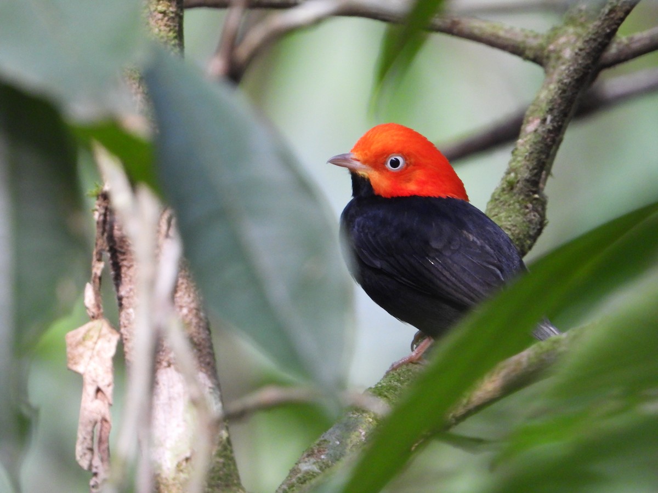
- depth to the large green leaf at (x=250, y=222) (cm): 29.5
